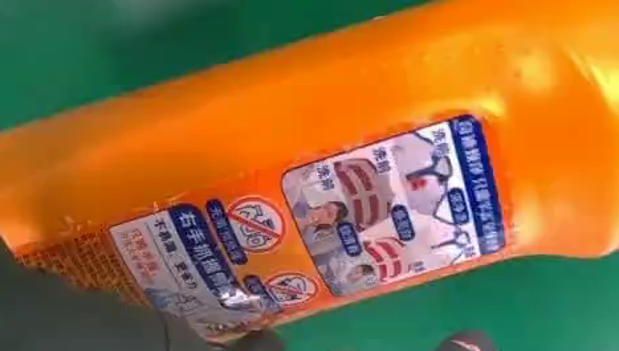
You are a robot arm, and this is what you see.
[request] Estimate the real-world distance between the spot at pixel <162, 203> and the spot at pixel <304, 205>.
[reply] 3.5 centimetres
[request] Is the spot at pixel <476, 314> further back in the scene than the bottle at <447, 133>? Reply YES or NO.
[reply] YES
[request] What depth would a depth sensor at the camera report for the spot at pixel <289, 133>?
[reply] 14.1 centimetres
[request] Please report the distance between the lens and the spot at pixel <293, 126>.
[reply] 14.1 centimetres
[request] What is the distance between the spot at pixel <609, 211> and the bottle at <447, 133>, measured point to point?
[reply] 4.5 centimetres
[request] how far away is the spot at pixel <609, 211> from the camera in this shot
[reply] 13.6 centimetres
